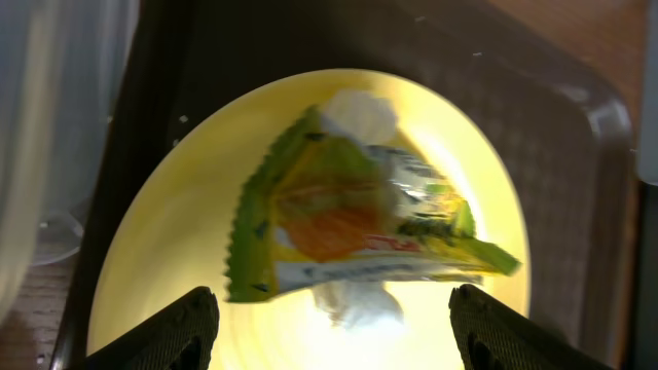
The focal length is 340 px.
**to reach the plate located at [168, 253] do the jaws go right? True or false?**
false

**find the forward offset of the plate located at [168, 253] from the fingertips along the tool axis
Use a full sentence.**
To be level with the plate located at [168, 253], the gripper must still advance 18 mm.

